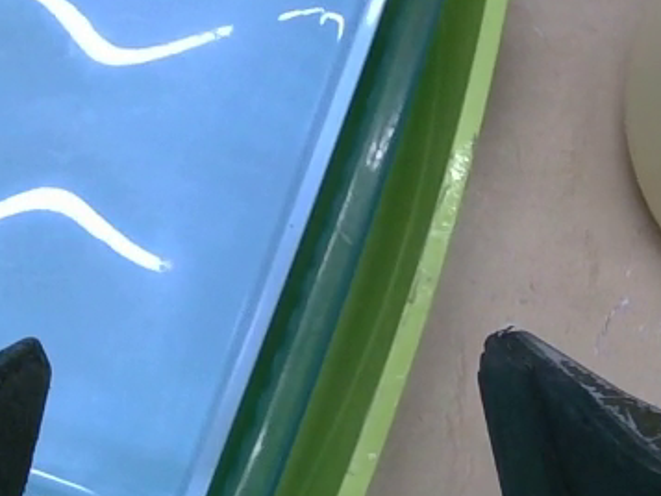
pixel (256, 119) z-depth:
331 millimetres.
pixel (647, 480) distance to camera:
83 millimetres.
pixel (311, 124) z-depth:
329 millimetres.
proximity winner pixel (219, 326) vs pixel (587, 171):
Pixel (219, 326).
